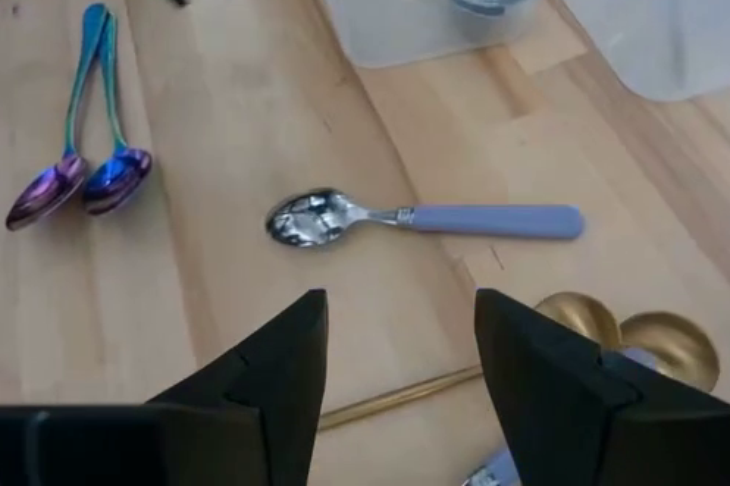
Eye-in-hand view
In image pixel coordinates, with x growing rightward, does the lilac handle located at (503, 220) have a larger x value than the silver spoon located at (313, 216)? Return JSON. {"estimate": "yes"}
Suppose this picture is shown in an ordinary, unmirrored preview. Does the iridescent spoon located at (118, 178) appear on the right or left side of the lilac handle? Return JSON. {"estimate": "left"}
Suppose the iridescent spoon located at (118, 178) and the silver spoon located at (313, 216) swapped positions. From the camera's view, which side of the iridescent spoon located at (118, 178) would the silver spoon located at (313, 216) sit on, left or right? Return JSON. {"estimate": "left"}
